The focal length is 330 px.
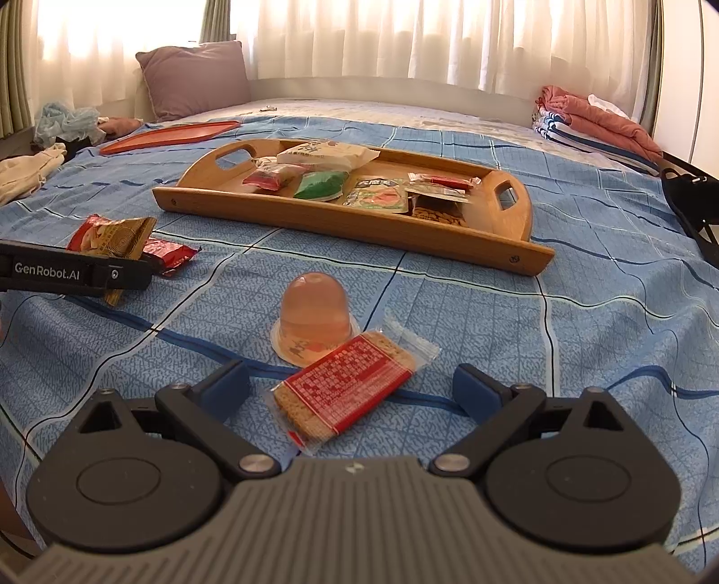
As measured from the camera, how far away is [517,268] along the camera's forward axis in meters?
0.23

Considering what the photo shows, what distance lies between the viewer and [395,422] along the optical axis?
13.0 centimetres

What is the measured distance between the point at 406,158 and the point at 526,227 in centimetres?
24.7

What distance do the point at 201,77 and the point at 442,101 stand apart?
115.1 cm

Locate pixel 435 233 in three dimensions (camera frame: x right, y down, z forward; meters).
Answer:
(0.058, -0.039, 0.242)

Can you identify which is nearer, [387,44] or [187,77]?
[187,77]

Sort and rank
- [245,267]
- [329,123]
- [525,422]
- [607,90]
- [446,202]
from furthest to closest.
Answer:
1. [607,90]
2. [329,123]
3. [446,202]
4. [245,267]
5. [525,422]

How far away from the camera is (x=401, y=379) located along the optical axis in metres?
0.14

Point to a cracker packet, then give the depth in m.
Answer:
[351, 387], 0.137 m

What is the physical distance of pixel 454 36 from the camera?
46.97 inches

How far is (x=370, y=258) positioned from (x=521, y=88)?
1.58 meters

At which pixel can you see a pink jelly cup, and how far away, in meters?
(315, 310), 0.155 meters

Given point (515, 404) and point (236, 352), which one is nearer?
point (515, 404)

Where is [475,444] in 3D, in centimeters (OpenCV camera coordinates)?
(2.5, 3.3, 6.2)

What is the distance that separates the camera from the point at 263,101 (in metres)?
1.49

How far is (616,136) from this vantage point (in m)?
0.92

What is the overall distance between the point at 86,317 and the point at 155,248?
7.2 cm

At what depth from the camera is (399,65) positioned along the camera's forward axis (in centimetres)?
135.8

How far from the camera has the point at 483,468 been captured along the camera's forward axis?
0.06 metres
